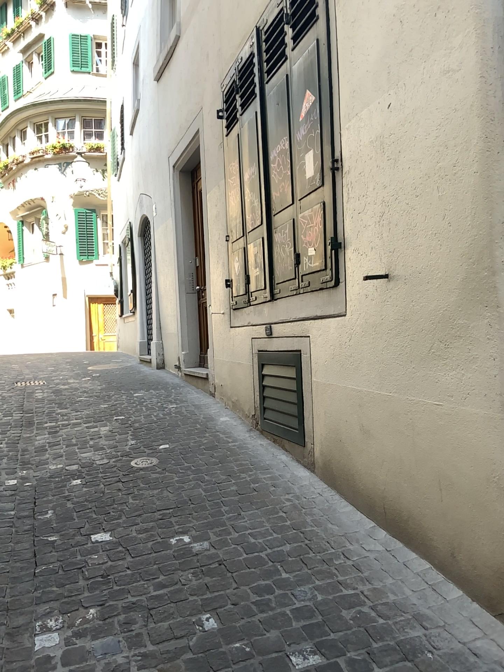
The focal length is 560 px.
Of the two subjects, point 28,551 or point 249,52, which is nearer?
point 28,551

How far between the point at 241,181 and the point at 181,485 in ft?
7.87

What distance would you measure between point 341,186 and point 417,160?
710mm

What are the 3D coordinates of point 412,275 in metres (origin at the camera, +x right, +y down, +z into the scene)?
(0.69, -0.25, 2.43)

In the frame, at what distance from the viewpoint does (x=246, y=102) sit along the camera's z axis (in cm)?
423

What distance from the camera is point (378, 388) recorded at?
275 centimetres

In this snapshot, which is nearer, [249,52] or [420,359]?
[420,359]

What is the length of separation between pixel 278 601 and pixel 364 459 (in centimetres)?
94

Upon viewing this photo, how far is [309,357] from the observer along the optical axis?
3.55m

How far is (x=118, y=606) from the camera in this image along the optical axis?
2229 mm

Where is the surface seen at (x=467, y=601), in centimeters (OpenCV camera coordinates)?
(84, 104, 219)

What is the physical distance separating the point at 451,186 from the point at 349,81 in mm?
1066

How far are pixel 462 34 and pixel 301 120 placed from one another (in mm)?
1479

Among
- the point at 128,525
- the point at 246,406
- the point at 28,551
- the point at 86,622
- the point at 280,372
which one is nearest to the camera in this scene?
the point at 86,622

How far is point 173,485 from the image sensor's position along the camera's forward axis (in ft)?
11.3

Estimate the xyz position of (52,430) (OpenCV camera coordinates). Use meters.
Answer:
(-1.68, 0.81, 4.68)

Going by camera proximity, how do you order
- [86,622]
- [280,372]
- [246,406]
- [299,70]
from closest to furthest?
[86,622]
[299,70]
[280,372]
[246,406]

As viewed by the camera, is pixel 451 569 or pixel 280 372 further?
pixel 280 372

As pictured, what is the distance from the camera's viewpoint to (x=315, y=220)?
3.35 metres

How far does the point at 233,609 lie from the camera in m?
2.17

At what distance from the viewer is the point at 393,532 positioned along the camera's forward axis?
270 centimetres

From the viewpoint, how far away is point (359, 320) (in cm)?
290

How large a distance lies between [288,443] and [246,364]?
100 centimetres
